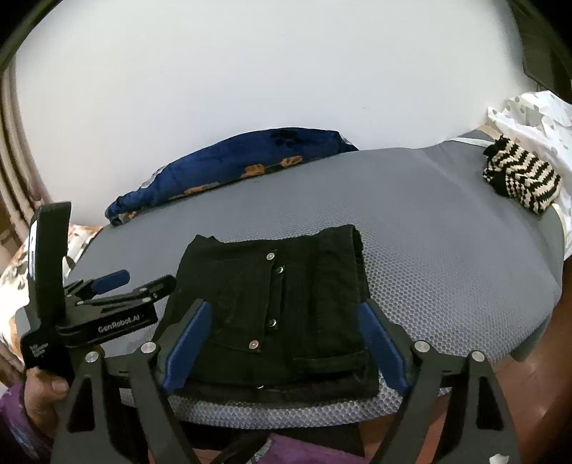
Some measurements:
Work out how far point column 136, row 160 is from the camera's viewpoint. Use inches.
It's roughly 24.0 inches from the lens.
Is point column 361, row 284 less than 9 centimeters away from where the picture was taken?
No
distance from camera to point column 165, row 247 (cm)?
Its depth is about 42.7 centimeters.
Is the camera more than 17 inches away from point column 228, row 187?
Yes
